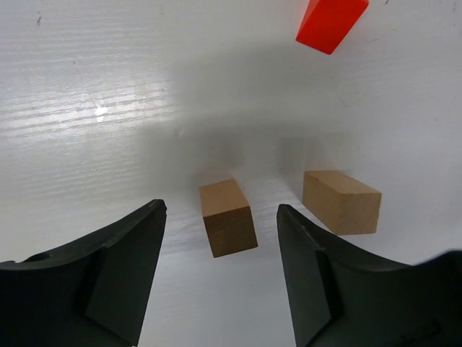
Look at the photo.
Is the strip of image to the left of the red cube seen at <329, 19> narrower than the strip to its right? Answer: no
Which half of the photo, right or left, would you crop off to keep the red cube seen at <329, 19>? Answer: left
